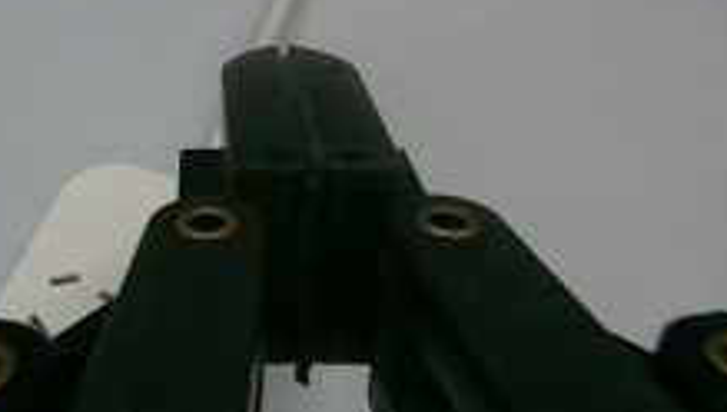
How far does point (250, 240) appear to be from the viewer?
7.4 centimetres

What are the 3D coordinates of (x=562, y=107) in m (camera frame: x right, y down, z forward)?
(0.069, -0.036, 0.272)

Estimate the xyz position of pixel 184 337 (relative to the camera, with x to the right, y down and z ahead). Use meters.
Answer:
(-0.015, 0.011, 0.061)

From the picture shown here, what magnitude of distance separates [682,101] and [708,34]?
39 mm

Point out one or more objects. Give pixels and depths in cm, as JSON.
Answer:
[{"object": "strip", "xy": [84, 244], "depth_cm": 18.6}]

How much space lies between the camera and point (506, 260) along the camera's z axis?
75mm

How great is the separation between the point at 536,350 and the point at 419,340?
0.043 feet

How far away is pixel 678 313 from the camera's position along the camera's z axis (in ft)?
0.77

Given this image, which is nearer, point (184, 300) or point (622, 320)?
point (184, 300)

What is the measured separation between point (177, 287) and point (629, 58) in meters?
0.26

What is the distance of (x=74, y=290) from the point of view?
0.586ft

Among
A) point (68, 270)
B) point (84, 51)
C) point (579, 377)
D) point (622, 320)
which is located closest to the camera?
point (579, 377)

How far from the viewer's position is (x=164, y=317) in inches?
2.47

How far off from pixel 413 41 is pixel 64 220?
15.2cm

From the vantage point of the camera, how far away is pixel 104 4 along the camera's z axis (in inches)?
10.73

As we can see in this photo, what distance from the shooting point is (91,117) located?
0.24m

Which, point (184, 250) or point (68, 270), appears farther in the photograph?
point (68, 270)

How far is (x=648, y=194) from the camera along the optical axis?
255mm
